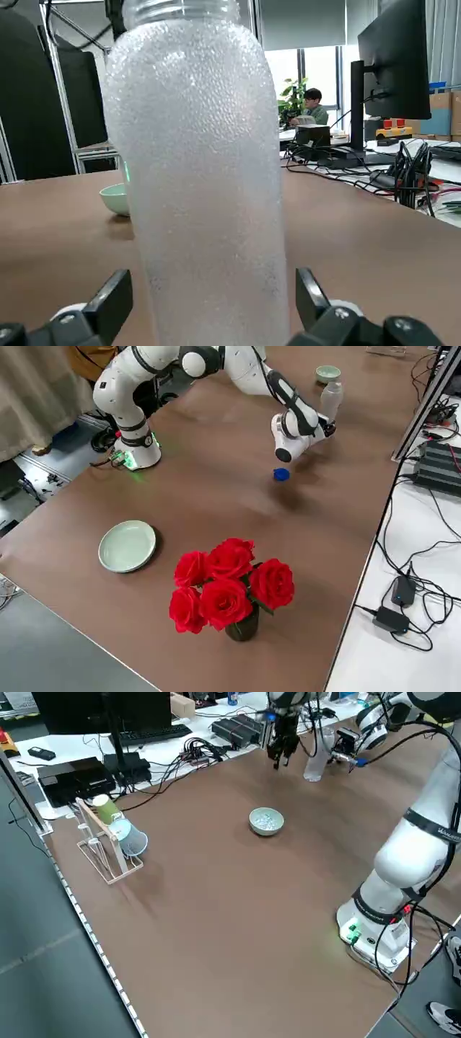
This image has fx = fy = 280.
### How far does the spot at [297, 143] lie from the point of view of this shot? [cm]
116.9

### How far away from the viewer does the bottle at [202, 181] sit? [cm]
12.1

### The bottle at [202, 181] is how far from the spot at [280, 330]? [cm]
9.3

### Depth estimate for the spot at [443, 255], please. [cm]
33.5

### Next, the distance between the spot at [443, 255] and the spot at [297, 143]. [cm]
86.4

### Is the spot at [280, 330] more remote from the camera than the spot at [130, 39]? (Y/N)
Y

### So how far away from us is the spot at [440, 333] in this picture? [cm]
22.6

